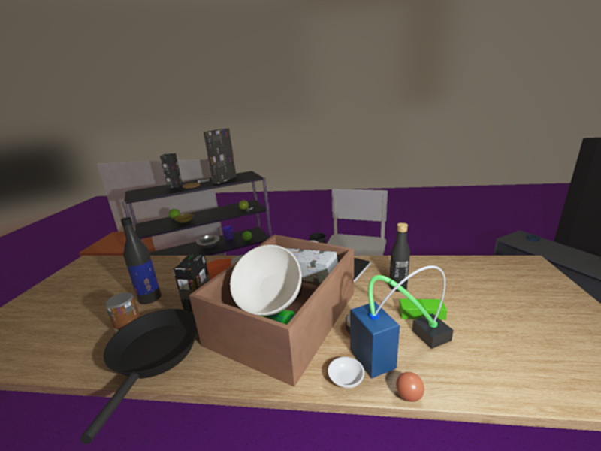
Input: Work out how far the ball seen at (410, 386) is from the camera's viewpoint.
Output: Approximately 25.3 inches
Input: need distance the bowl seen at (266, 280) to the box seen at (191, 277)
Output: Approximately 9.4 inches
Input: Next: the spot at (119, 276) or the bottle seen at (140, 265), which is closer to the camera?
Output: The bottle seen at (140, 265)
Input: Along the viewing direction, how far away is the box seen at (191, 277)?
Output: Approximately 37.2 inches
